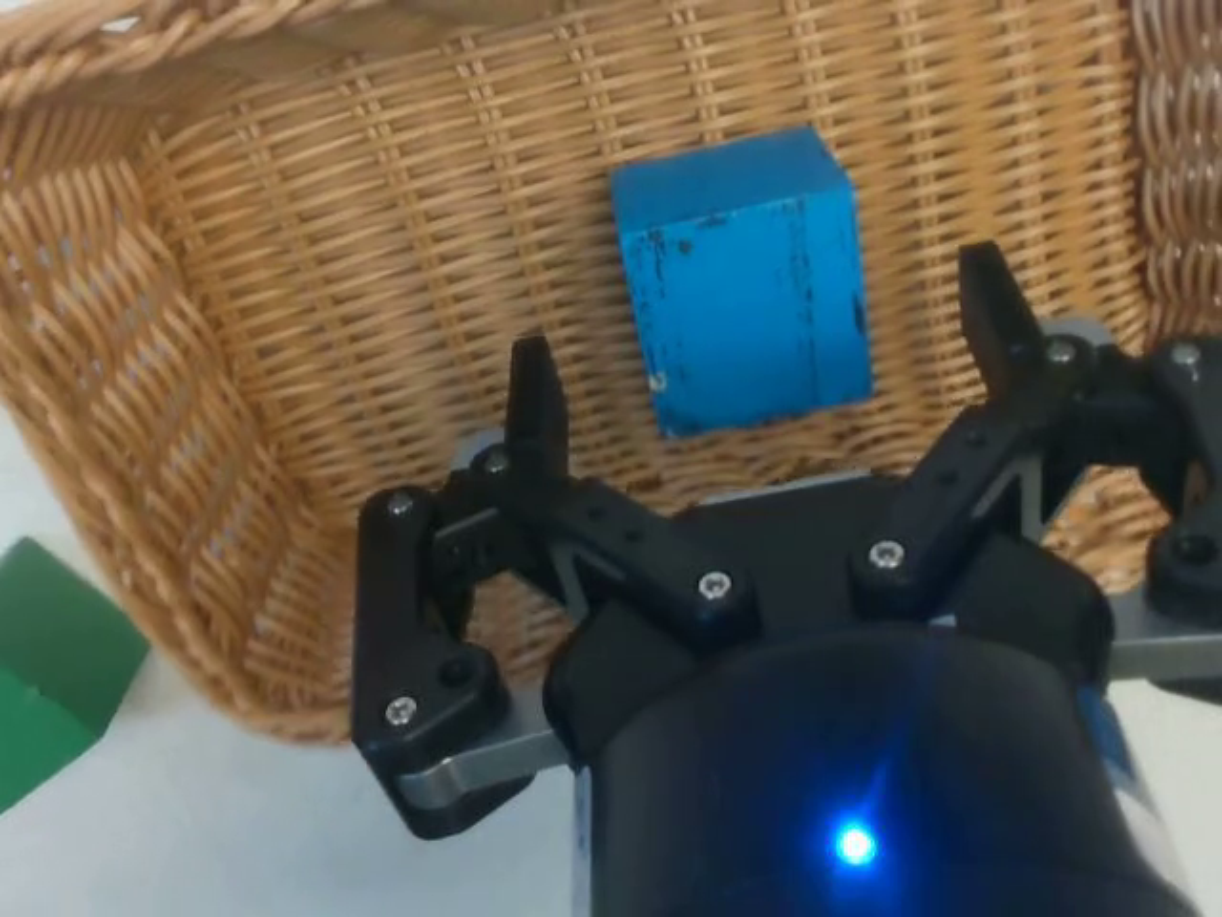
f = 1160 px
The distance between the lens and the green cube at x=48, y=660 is 33.2 cm.
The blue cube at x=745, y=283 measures 5.0 cm across.
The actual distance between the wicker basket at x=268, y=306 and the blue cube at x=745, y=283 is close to 13.1 cm.
